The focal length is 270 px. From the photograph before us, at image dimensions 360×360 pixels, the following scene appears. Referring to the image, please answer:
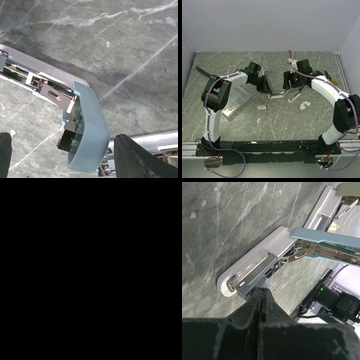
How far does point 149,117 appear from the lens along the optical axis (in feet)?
0.805

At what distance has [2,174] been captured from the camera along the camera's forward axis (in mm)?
125

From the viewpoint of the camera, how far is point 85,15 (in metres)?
0.246

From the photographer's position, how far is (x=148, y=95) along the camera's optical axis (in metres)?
0.243

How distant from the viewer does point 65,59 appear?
0.255 m

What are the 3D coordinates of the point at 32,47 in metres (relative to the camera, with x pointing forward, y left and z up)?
(0.261, 0.054, 0.039)

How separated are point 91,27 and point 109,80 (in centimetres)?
5.0

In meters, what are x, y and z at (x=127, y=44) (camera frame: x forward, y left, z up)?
(0.241, -0.033, 0.038)

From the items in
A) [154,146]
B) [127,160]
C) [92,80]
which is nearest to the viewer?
[127,160]

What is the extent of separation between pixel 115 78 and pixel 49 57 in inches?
2.57

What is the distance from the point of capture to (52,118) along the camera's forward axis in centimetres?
26.6

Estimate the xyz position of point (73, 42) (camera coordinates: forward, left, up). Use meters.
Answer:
(0.251, 0.014, 0.042)

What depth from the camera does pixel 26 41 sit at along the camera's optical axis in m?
0.261

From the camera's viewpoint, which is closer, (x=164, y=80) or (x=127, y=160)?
(x=127, y=160)

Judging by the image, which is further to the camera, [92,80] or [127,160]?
[92,80]

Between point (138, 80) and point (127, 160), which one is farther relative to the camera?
point (138, 80)

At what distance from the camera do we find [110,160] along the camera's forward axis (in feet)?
0.784

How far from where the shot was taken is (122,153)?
119 mm

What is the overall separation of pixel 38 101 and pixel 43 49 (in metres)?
0.050

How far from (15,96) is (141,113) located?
125mm

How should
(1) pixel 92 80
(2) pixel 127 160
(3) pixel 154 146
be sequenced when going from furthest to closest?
1. (1) pixel 92 80
2. (3) pixel 154 146
3. (2) pixel 127 160

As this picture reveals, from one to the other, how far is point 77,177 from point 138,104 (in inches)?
3.78

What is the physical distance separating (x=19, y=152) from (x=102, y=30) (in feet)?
0.489
